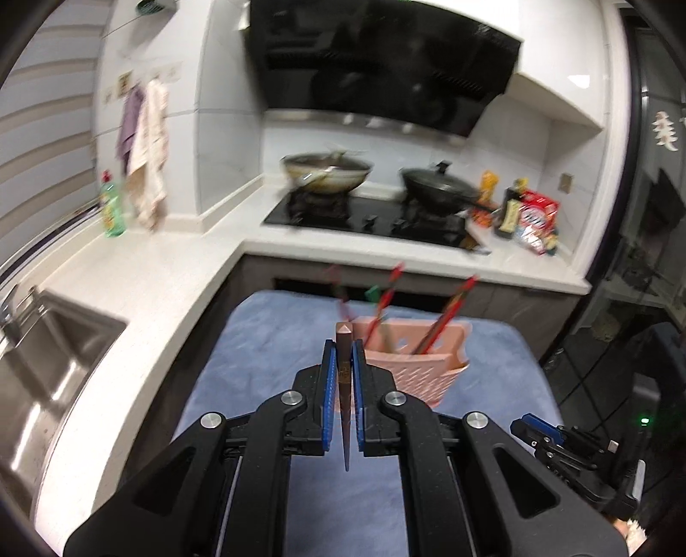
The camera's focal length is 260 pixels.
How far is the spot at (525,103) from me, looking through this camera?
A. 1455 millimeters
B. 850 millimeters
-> B. 850 millimeters
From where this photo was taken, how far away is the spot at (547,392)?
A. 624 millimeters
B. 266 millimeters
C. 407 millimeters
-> C. 407 millimeters
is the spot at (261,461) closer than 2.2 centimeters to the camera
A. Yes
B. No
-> B. No
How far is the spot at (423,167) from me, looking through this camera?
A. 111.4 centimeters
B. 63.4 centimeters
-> A. 111.4 centimeters
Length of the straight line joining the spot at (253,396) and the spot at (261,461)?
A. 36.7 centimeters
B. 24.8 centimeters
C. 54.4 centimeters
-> A. 36.7 centimeters
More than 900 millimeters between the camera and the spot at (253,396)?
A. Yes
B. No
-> B. No
